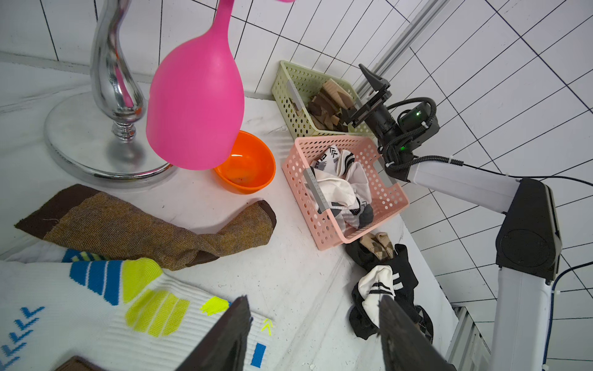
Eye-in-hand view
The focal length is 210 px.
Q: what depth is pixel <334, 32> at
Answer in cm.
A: About 51.4 cm from the camera.
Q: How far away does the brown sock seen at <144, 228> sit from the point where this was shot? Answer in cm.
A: Around 23.9 cm.
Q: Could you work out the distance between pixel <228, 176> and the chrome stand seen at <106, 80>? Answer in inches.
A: Close to 7.2 in.
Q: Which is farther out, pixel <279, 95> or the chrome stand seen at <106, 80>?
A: Pixel <279, 95> is more distant.
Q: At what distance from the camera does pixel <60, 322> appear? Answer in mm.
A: It's about 186 mm away.
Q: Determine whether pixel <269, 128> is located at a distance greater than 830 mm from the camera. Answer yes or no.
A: no
